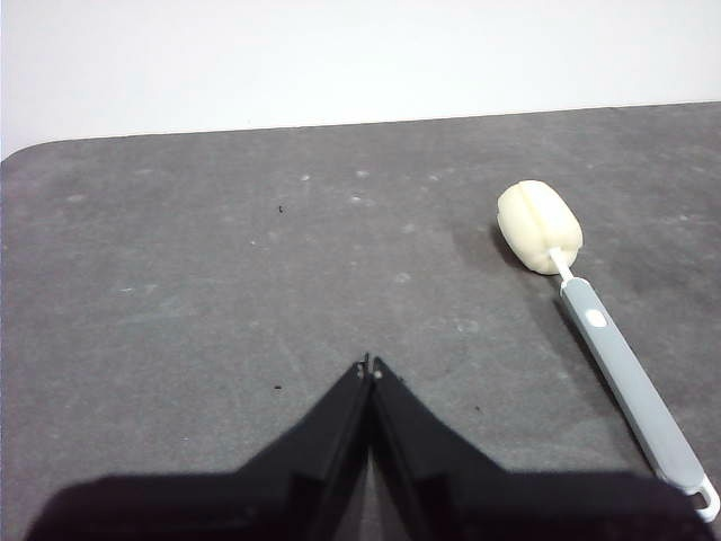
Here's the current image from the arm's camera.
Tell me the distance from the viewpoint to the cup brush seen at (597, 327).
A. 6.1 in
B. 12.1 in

B

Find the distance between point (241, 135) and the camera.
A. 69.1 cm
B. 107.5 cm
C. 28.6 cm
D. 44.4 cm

A

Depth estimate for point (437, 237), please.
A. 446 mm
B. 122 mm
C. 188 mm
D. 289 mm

A

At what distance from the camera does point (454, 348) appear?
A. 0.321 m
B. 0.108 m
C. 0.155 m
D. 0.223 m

A

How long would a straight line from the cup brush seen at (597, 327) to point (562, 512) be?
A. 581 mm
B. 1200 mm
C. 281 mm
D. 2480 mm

C

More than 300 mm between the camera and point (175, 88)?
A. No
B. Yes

B

